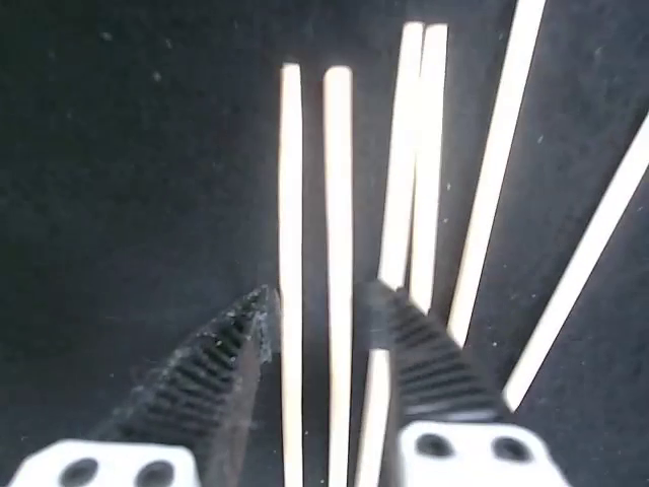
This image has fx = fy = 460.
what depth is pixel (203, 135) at The estimated depth of pixel (203, 135) from the camera is 11.2 centimeters.
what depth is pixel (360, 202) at The estimated depth of pixel (360, 202) from the camera is 12.2 centimeters.
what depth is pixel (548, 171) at The estimated depth of pixel (548, 171) from the camera is 12.4 centimeters.
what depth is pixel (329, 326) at The estimated depth of pixel (329, 326) from the camera is 13.4 centimeters.
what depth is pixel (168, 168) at The estimated depth of pixel (168, 168) from the camera is 11.4 centimeters.
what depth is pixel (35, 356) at The estimated depth of pixel (35, 356) from the camera is 12.9 centimeters.
